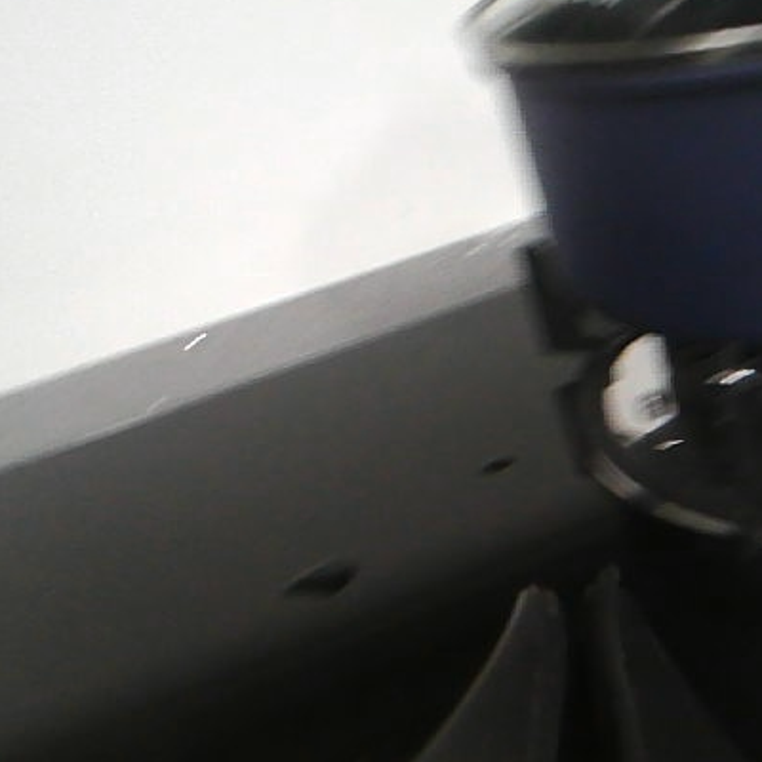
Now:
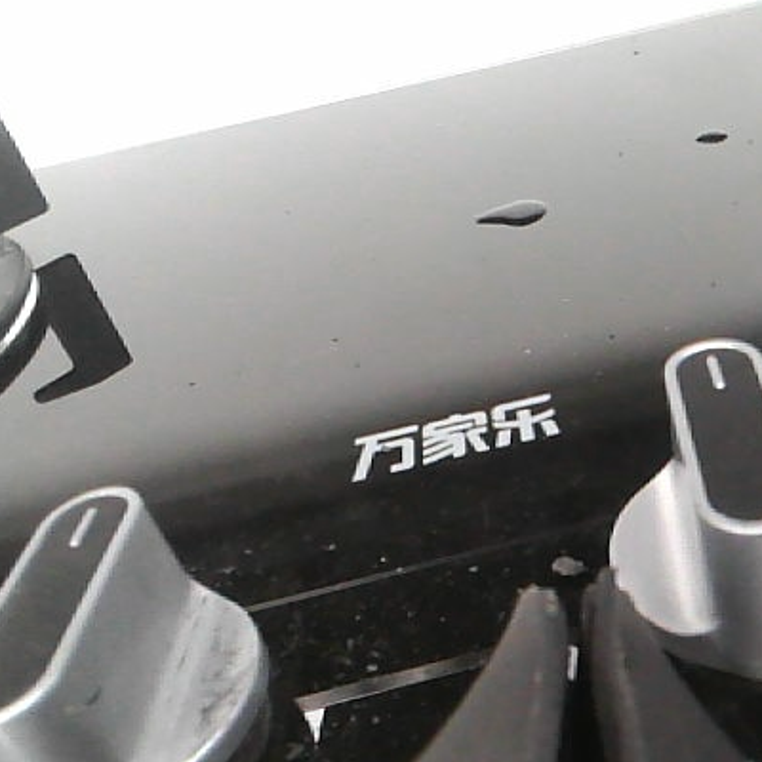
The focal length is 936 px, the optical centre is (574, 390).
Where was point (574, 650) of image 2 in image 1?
on the gripper
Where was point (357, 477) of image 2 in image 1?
out of view
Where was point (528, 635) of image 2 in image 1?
on the gripper
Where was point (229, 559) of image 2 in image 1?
out of view
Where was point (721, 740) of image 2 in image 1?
on the gripper
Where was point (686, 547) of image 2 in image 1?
out of view
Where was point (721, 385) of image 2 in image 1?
out of view
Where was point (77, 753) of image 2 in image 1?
out of view
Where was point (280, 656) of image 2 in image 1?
out of view
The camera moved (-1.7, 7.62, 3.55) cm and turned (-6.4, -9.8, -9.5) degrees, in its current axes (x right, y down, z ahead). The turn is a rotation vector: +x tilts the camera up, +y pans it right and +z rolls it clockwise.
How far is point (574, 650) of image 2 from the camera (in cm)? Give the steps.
Same point in image 1: it moves with the camera, so can't triangulate
Depth by eye ≈ 9.6 cm
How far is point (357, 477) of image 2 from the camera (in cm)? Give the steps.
Same point in image 1: out of view, so can't triangulate
Depth by eye ≈ 20.8 cm
